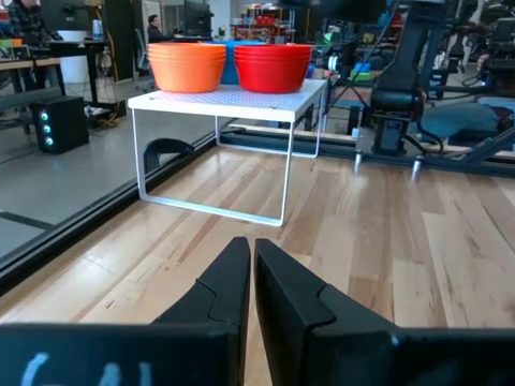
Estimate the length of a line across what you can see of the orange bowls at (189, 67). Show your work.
Physical span ≈ 10.7 cm
Edges: (150, 67), (223, 67)
Apparent span = 223 − 150 = 73 px
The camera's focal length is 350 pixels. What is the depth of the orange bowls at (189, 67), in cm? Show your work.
Distance from the camera = focal length × physical span / apparent span = 350 × 10.7 / 73 = 51.3 cm
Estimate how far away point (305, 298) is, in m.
0.068
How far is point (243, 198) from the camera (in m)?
0.527
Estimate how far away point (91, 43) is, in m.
3.372
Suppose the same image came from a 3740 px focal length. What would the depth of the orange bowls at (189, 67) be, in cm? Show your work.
Distance from the camera = focal length × physical span / apparent span = 3740 × 10.7 / 73 = 548.2 cm
